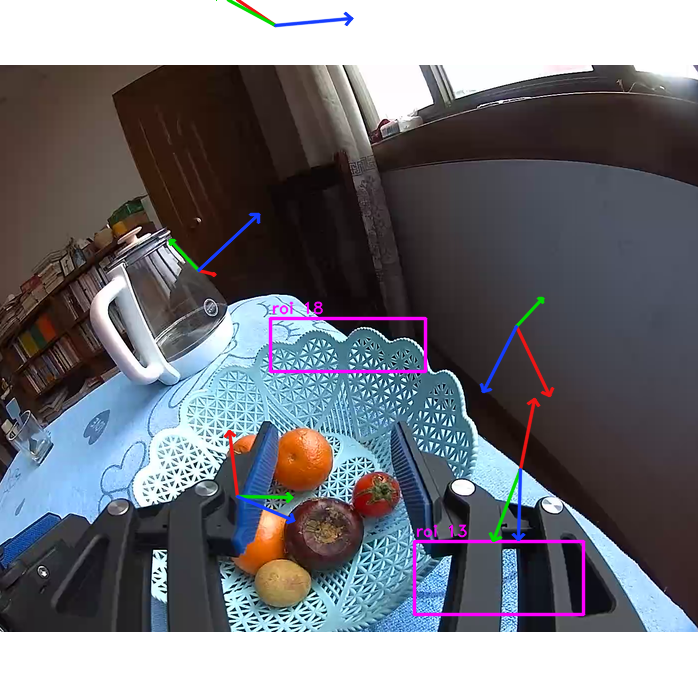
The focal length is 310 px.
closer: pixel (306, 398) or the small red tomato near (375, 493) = small red tomato near (375, 493)
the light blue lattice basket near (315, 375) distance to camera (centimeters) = 23.8
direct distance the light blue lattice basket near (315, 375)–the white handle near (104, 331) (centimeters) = 24.5
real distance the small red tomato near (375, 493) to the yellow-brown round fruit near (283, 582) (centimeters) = 6.5
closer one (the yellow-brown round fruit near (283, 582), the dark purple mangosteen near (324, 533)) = yellow-brown round fruit
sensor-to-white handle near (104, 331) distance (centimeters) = 25.9
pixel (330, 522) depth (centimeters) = 13.6
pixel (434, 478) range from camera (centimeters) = 8.5
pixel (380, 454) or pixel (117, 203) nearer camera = pixel (380, 454)
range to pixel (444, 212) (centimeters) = 74.2
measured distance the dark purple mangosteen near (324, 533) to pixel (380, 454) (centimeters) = 7.2
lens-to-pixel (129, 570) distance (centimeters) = 4.3
